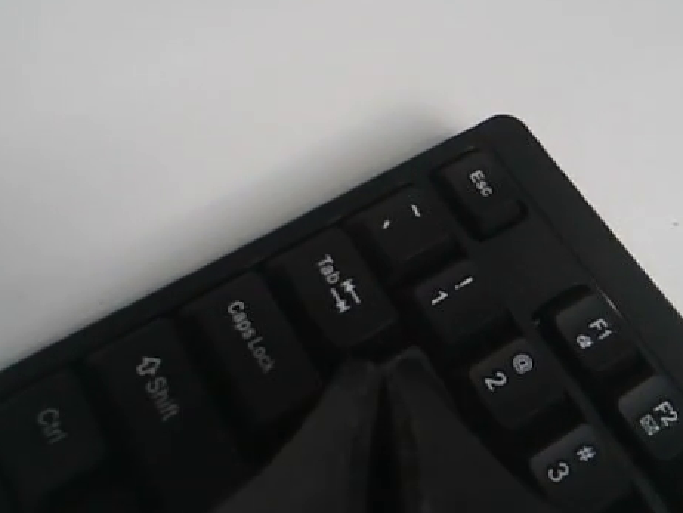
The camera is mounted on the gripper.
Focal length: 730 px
Prompt: Find the distance between the point at (243, 113) and the camera. I need it in centimeters. Roughly is fine. Number only.
Response: 18

Prompt: Let me check the distance from the point at (359, 367) to the point at (612, 70). I need it in centimeters. Roughly is fine. Number only.
Response: 13

Prompt: I'd like the distance from the camera to the point at (612, 70). I need it in centimeters. Roughly is fine. Number only.
Response: 19

Prompt: Please report the distance between the lens and the point at (268, 296). I need it in centimeters. Roughly is fine. Number only.
Response: 14

